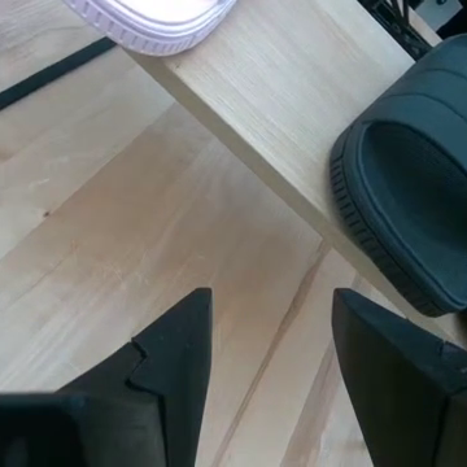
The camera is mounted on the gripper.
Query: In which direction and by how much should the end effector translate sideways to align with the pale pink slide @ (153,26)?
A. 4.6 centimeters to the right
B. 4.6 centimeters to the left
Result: B
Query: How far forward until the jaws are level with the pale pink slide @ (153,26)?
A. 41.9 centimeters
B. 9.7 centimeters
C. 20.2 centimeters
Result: B
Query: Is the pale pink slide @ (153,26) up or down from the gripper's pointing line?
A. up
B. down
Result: A
